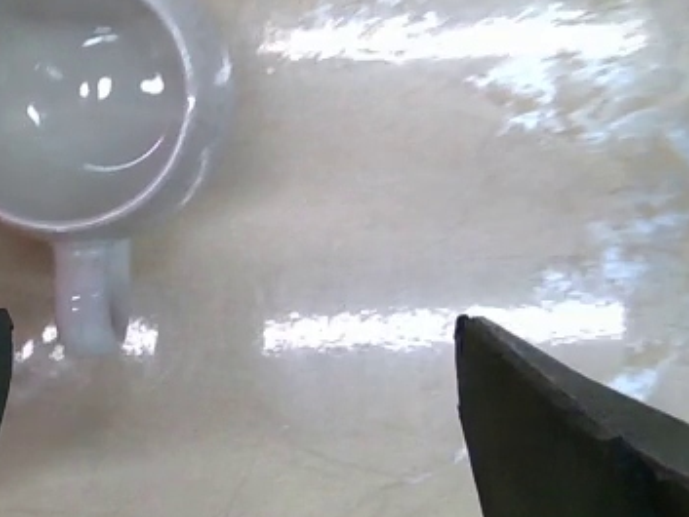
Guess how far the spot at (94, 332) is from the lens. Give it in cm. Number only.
22.3
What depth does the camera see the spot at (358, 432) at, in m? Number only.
0.323
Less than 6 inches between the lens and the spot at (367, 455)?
No
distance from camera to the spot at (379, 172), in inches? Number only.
12.0
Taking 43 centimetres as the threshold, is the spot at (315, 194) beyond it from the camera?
No
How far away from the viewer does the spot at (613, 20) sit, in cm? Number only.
30.4
